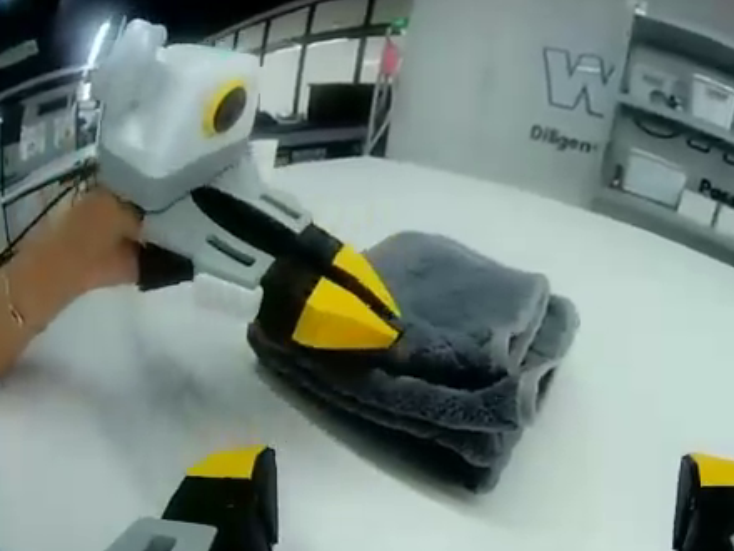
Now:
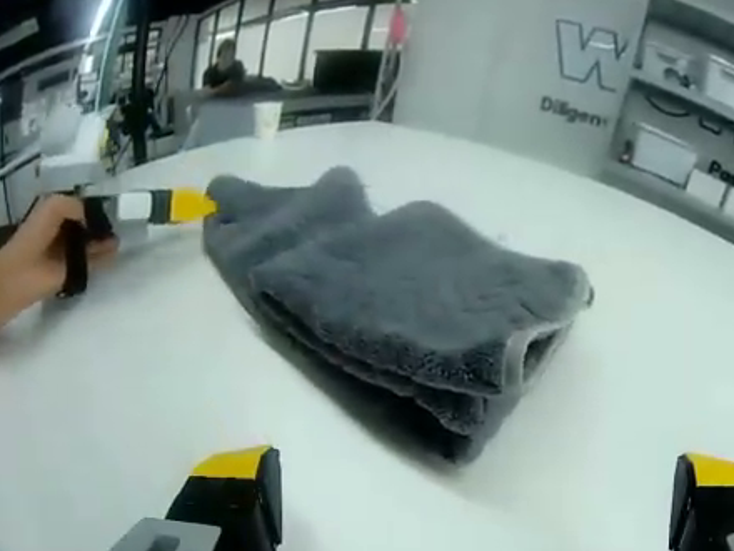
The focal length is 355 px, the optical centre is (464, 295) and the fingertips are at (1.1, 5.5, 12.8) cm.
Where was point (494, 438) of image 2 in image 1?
[507, 466]
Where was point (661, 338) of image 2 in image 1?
[656, 360]
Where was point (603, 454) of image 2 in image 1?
[603, 475]
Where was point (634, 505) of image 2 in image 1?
[635, 522]
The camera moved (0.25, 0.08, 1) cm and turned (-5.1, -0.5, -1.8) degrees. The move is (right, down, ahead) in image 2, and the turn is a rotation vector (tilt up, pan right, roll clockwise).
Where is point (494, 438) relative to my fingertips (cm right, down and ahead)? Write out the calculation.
In image 1: (507, 466)
Lens distortion: too large to triangulate
Depth ≈ 16.9 cm
Right of the camera ≈ 1.5 cm
Down from the camera ≈ 7.2 cm
From the fingertips = (right, down, depth) − fingertips = (1.5, 7.2, 16.9) − (1.1, 5.5, 12.8) = (0.4, 1.7, 4.1) cm
Between the fingers? no
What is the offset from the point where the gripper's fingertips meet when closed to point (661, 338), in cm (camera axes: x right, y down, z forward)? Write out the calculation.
In image 1: (656, 360)
Lens distortion: too large to triangulate
Depth ≈ 28.6 cm
Right of the camera ≈ 17.8 cm
Down from the camera ≈ 3.9 cm
From the fingertips = (right, down, depth) − fingertips = (17.8, 3.9, 28.6) − (1.1, 5.5, 12.8) = (16.7, -1.6, 15.8) cm
Between the fingers? no
